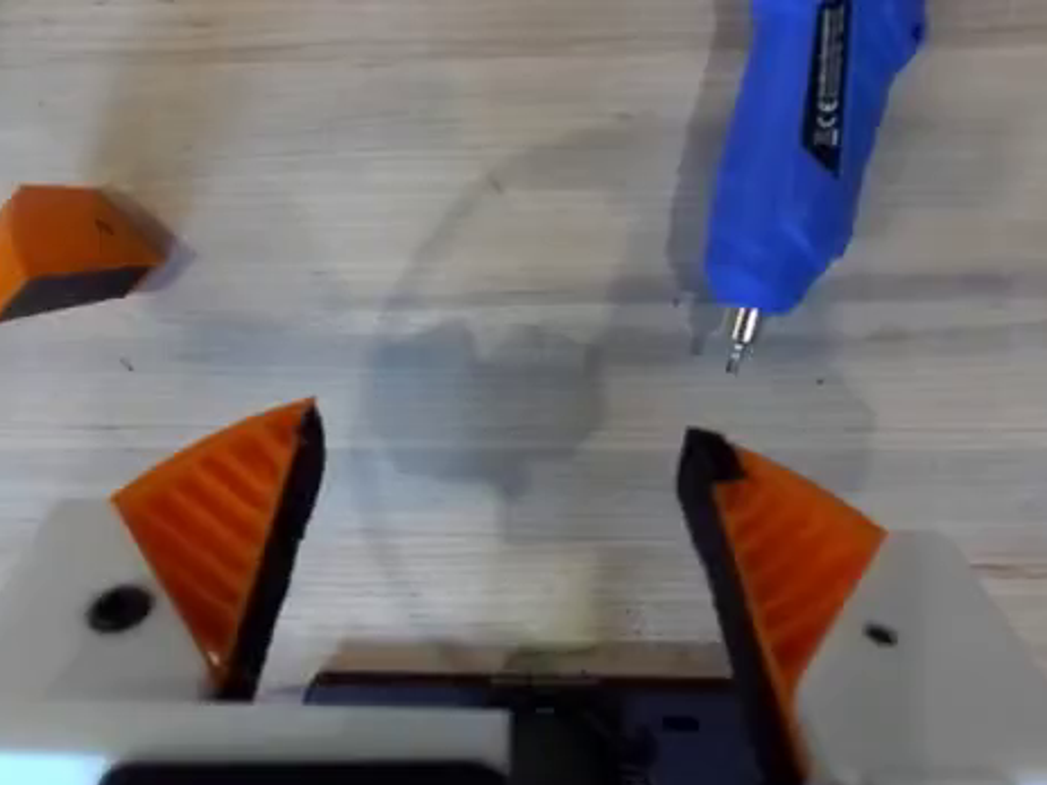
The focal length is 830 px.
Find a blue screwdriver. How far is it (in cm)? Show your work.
Pixel: (831, 53)
Edges: (722, 165), (859, 192)
Apparent size = √((859 − 722)² + (192 − 165)²) = 140 px
Actual size ≈ 4.3 cm
Depth = focal length × actual size / apparent size = 830 × 4.3 / 140 = 25.5 cm
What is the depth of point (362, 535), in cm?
33.7
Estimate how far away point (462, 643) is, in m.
0.345
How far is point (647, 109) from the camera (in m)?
0.297
